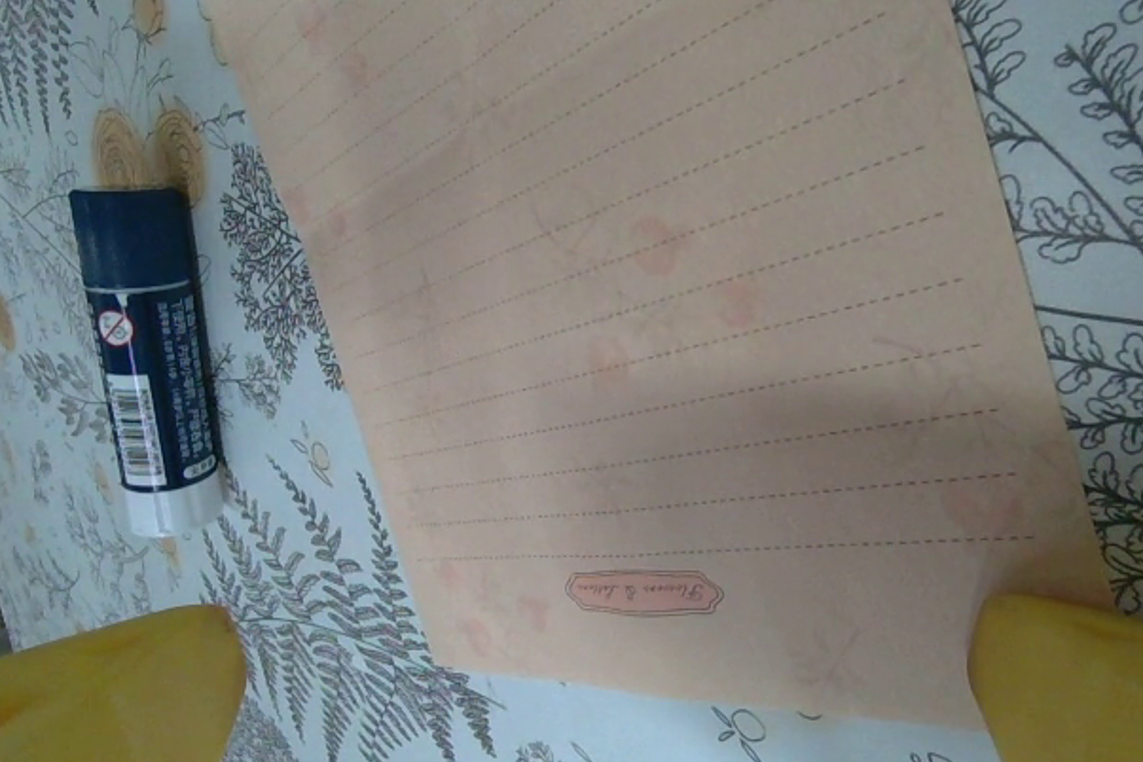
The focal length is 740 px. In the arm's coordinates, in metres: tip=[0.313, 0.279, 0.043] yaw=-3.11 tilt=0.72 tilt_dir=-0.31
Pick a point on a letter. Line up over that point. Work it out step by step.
Letter: pixel (634, 243)
Where the gripper would land: (726, 551)
Error right in the picture: about -0.017 m
Error up in the picture: about 0.048 m
Picture right, in the arm's axes = (cos(yaw), sin(yaw)) = (cos(-3.11), sin(-3.11)) = (-1.000, -0.032)
Picture up, in the arm's axes = (-sin(yaw), cos(yaw)) = (0.032, -1.000)
Move = error right * picture right + error up * picture up = -0.017 * (-1.000, -0.032) + 0.048 * (0.032, -1.000) = (0.019, -0.047) m
Target = tip + move = (0.313, 0.279) + (0.019, -0.047) = (0.332, 0.232) m
Distance to move = sqrt(0.019^2 + (-0.047)^2) = 0.051 m
Lined up to begin with (within 0.02 m)? 0.051 >= 0.02, so no
